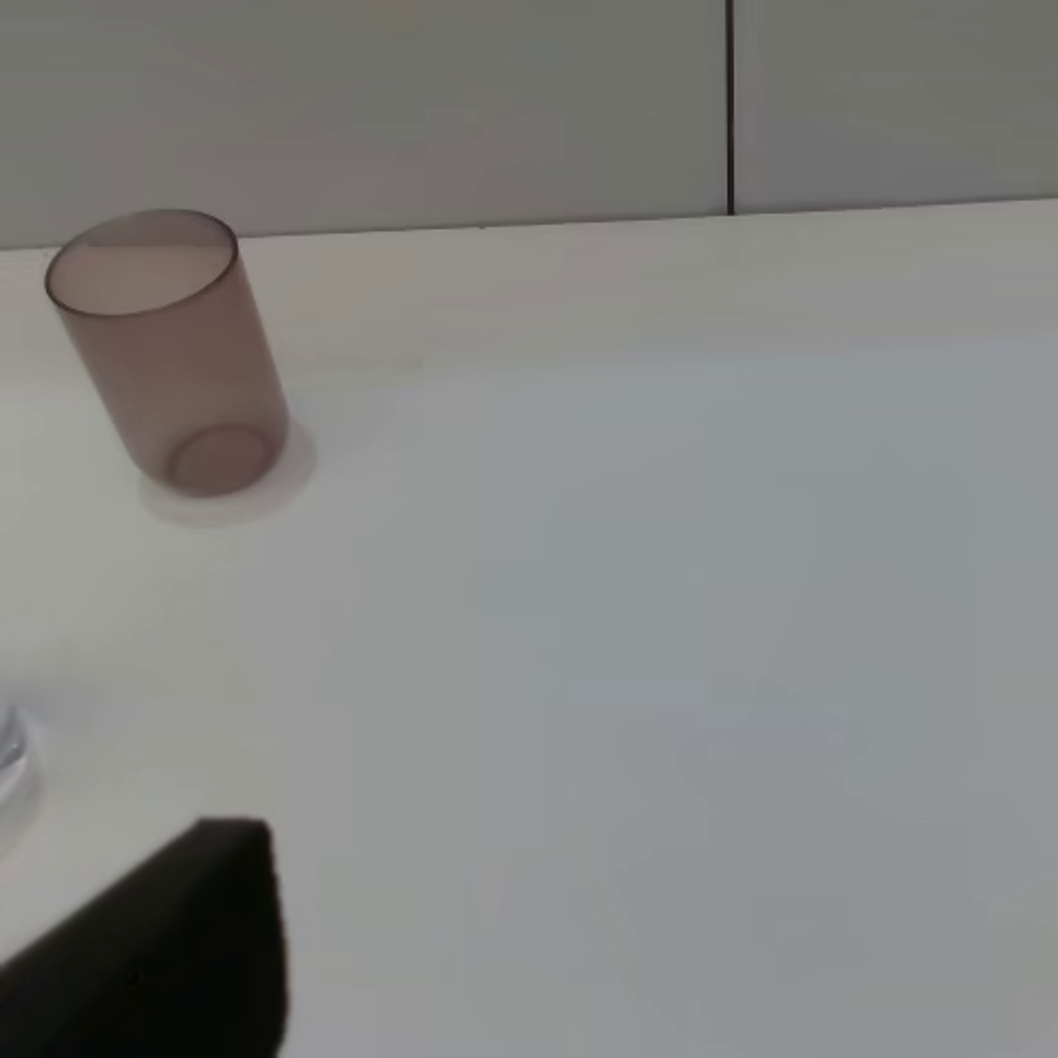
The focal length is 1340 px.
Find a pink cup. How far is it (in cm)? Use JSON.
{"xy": [168, 351], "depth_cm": 50.3}
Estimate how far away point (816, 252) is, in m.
0.668
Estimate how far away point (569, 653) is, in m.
0.486
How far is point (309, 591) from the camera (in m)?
0.510
